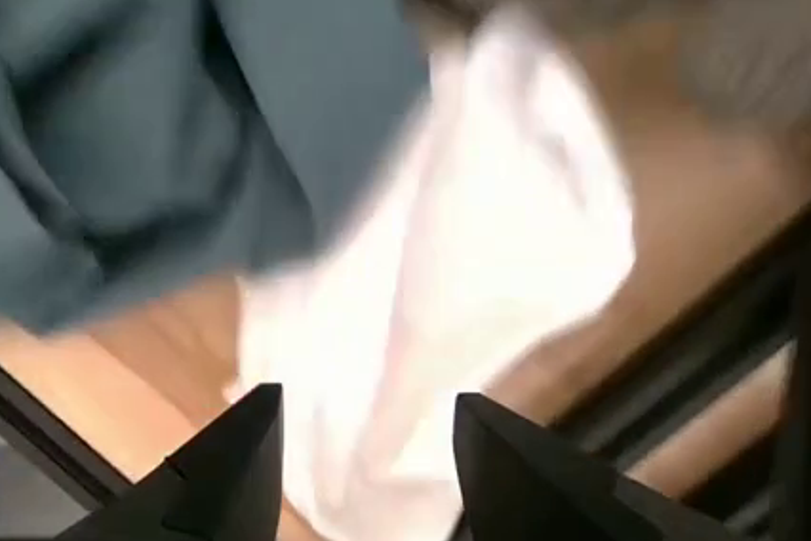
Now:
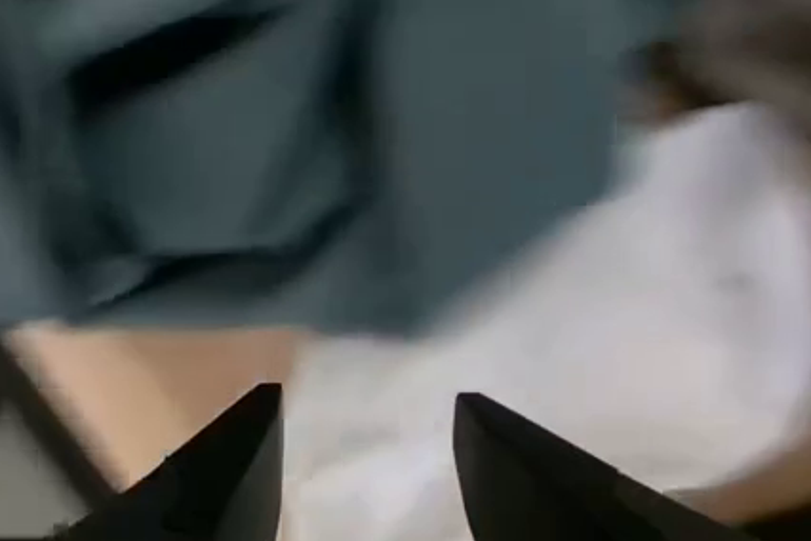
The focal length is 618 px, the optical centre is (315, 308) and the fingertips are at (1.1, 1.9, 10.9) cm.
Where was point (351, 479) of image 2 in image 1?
[309, 391]
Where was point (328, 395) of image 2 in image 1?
[269, 314]
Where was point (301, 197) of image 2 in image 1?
[201, 146]
